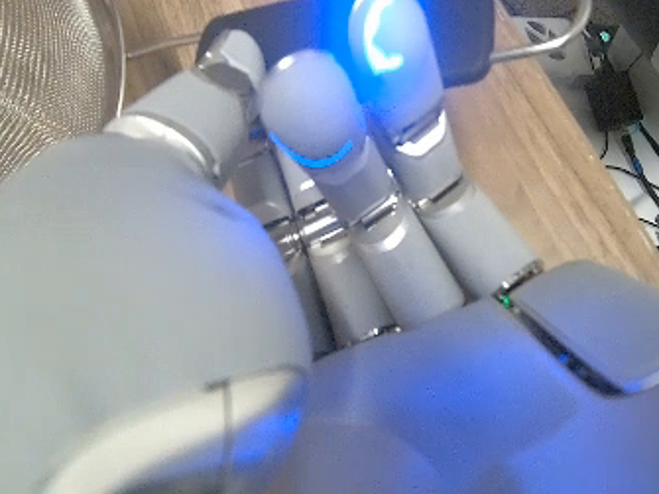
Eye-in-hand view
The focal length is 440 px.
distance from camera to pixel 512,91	7.0in.
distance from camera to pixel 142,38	9.4in.
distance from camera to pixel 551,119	6.7in.
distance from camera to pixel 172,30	9.3in.
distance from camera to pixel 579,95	28.9in.
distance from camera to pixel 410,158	4.0in.
